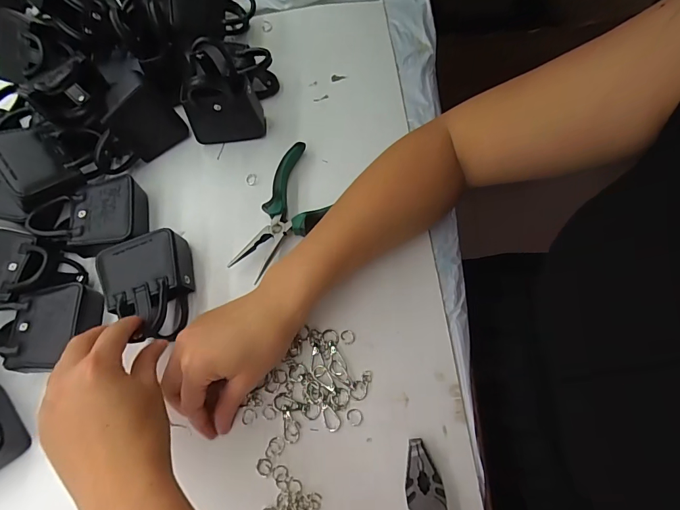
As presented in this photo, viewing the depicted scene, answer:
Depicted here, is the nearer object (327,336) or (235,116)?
(327,336)

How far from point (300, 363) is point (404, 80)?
1.107 ft

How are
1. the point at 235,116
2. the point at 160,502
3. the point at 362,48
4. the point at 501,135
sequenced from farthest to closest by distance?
1. the point at 362,48
2. the point at 235,116
3. the point at 501,135
4. the point at 160,502

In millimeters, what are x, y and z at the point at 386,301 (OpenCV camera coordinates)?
(43, 43, 368)

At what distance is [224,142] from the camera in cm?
45.3

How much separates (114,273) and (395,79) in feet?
1.222

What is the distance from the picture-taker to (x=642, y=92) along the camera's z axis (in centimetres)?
23.2

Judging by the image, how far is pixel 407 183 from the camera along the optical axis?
0.347m

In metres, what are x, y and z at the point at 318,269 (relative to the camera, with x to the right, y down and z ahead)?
(-0.017, 0.011, 0.311)

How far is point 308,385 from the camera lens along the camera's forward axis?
13.42 inches

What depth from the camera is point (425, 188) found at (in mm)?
353

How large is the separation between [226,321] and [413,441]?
0.574 feet

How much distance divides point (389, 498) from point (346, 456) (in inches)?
1.76

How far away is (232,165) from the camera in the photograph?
444mm

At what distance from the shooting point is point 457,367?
34.1 centimetres

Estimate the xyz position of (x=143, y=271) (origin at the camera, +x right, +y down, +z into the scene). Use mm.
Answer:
(-177, 15, 359)

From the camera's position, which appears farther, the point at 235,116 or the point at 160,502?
the point at 235,116

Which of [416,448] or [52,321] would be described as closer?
[416,448]

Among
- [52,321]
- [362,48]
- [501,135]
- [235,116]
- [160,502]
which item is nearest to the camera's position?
[160,502]

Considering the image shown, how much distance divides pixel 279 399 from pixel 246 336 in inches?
2.95

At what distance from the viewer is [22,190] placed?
14.49 inches

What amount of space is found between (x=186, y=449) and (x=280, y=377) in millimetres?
94

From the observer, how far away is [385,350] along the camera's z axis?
0.353 meters
